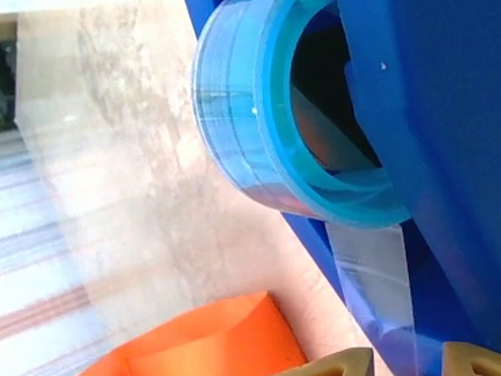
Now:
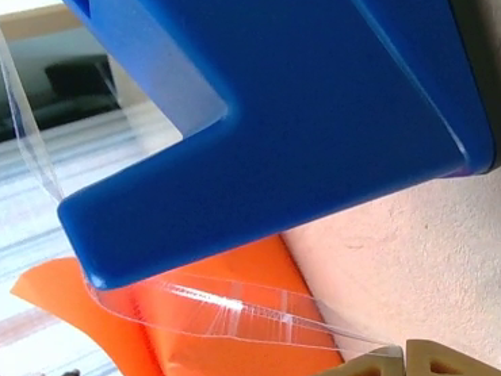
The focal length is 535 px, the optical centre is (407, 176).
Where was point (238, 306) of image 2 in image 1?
out of view
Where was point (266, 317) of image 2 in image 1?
out of view
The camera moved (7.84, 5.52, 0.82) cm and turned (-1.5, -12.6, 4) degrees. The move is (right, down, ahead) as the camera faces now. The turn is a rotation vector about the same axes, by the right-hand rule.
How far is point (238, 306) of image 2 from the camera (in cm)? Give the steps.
Match in image 1: out of view, so can't triangulate
Estimated depth ≈ 24.1 cm
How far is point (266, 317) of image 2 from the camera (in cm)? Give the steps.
Match in image 1: out of view, so can't triangulate
Estimated depth ≈ 24.5 cm
